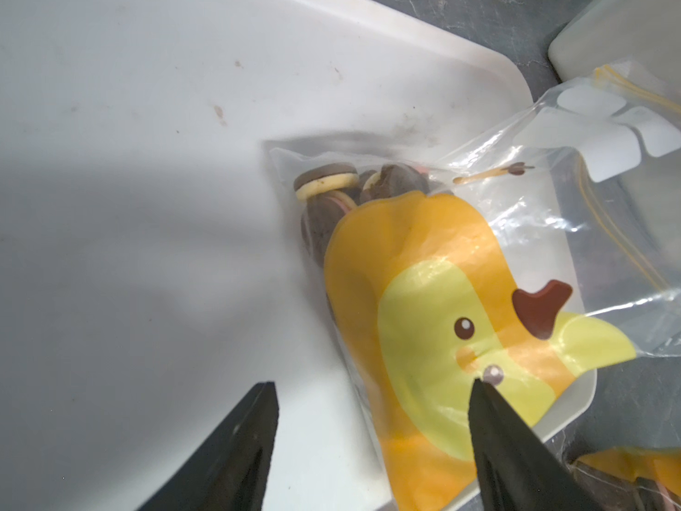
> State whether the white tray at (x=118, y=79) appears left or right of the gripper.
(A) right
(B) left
(B)
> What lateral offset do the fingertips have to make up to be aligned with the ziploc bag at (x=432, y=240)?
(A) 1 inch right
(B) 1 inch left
(A)
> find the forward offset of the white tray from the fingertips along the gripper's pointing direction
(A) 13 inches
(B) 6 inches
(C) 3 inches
(C)
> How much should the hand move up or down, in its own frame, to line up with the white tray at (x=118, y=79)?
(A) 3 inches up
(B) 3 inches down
(A)
